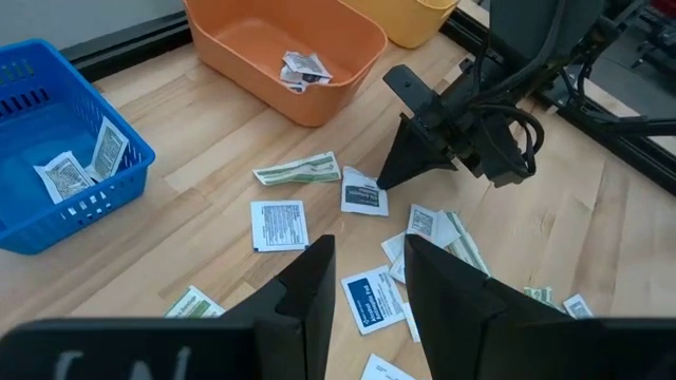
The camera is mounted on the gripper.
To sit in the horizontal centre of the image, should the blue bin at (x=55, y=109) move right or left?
right
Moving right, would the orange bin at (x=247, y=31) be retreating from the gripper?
nope
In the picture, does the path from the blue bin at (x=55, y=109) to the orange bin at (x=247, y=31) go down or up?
up
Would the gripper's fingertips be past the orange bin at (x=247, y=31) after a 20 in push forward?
yep
